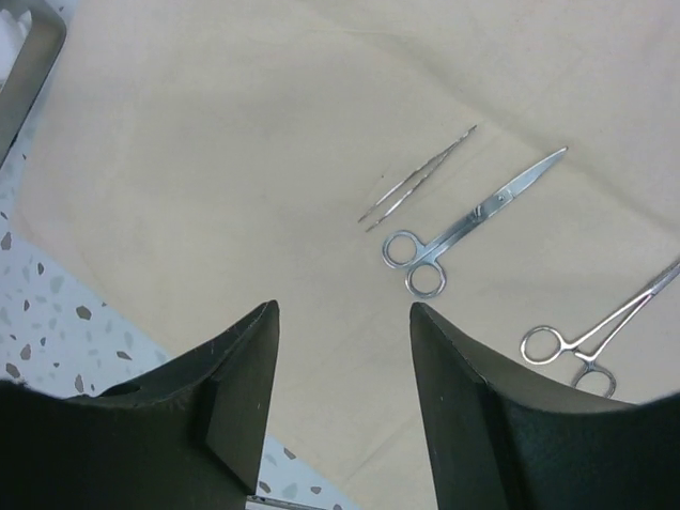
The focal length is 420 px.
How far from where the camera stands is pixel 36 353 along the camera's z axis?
17.42 inches

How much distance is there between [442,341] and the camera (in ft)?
0.339

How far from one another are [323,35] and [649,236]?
0.249m

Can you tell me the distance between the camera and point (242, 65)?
316 millimetres

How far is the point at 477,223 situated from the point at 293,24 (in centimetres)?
19.1

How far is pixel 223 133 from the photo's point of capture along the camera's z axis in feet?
1.083

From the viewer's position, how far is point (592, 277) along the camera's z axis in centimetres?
26.5

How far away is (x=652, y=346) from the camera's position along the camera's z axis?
0.260m

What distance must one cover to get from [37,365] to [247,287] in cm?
28.0

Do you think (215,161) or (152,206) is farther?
(152,206)

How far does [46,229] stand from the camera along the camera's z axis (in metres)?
0.406

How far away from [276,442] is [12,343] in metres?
0.317

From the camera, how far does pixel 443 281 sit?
295 mm

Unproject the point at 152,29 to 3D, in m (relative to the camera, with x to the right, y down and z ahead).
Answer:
(-0.148, -0.178, 0.335)

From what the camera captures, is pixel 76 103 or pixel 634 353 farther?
pixel 76 103

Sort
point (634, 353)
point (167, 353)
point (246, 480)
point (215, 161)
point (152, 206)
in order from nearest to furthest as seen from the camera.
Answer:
point (246, 480)
point (634, 353)
point (215, 161)
point (152, 206)
point (167, 353)

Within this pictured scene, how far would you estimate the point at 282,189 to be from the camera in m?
0.322

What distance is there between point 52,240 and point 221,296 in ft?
0.625

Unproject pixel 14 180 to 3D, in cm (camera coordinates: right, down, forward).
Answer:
(-31.6, -7.3, 41.1)

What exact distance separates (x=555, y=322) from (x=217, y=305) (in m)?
0.261

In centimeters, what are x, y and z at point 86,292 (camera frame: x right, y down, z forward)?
(-24.5, 3.6, 40.6)

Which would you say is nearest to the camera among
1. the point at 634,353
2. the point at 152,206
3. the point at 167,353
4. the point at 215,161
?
the point at 634,353
